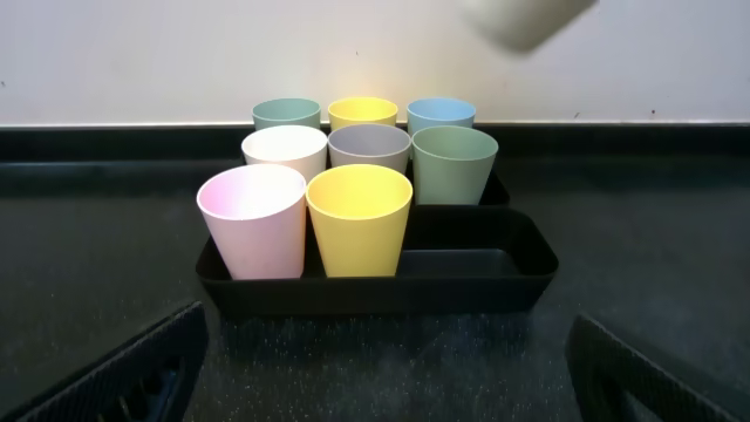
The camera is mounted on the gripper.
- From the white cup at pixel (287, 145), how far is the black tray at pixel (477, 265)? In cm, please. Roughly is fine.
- My estimate is 20 cm.
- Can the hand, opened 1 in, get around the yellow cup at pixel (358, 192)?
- no
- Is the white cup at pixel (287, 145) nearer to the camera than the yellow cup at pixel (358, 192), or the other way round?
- Going with the yellow cup.
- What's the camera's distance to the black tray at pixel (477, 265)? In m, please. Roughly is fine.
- 0.33 m.
